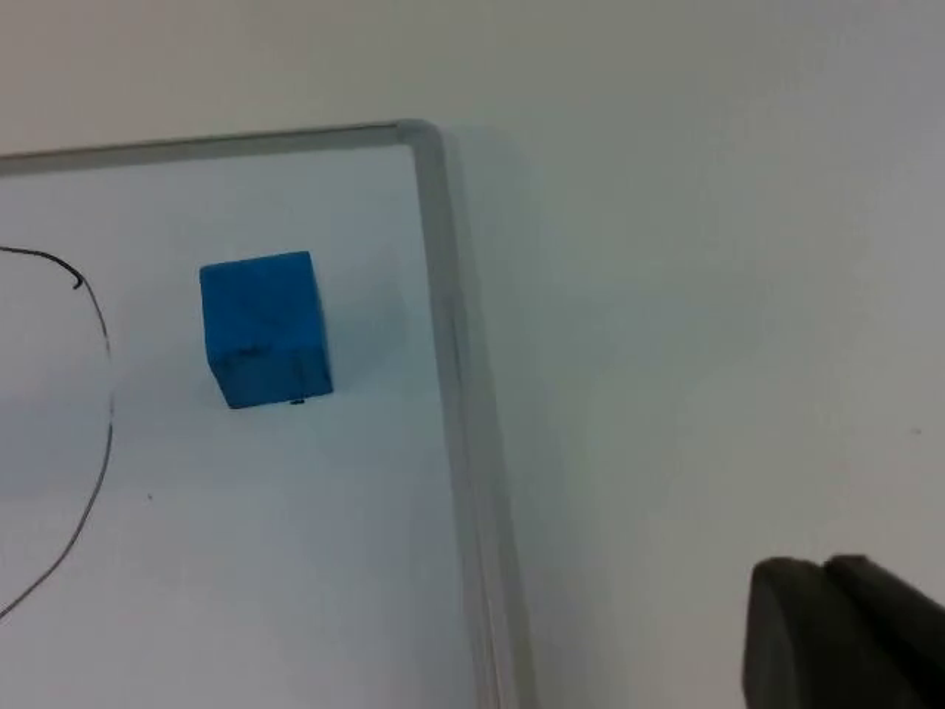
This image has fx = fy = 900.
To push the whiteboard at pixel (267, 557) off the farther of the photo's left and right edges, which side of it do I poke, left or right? left
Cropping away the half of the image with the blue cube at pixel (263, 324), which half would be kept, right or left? right
